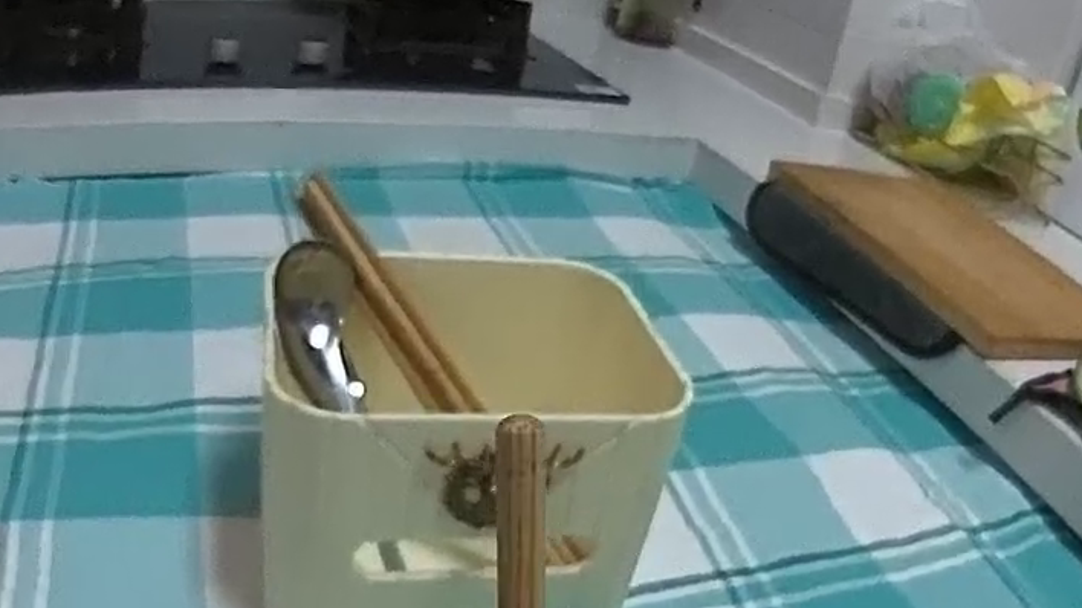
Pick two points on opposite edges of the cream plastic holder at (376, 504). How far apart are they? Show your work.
Physical size ≈ 15.1 cm
Edges: (262, 455), (671, 455)
Size in pixels = 671 - 262 = 409 px
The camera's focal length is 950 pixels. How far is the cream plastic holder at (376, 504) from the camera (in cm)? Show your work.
Distance = focal length × physical size / size in pixels = 950 × 15.1 / 409 = 35.1 cm
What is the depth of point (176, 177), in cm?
74.7
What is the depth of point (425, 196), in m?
0.790
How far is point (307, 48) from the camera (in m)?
0.859
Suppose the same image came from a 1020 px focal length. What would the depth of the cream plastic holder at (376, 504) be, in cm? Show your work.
Distance = focal length × physical size / size in pixels = 1020 × 15.1 / 409 = 37.7 cm
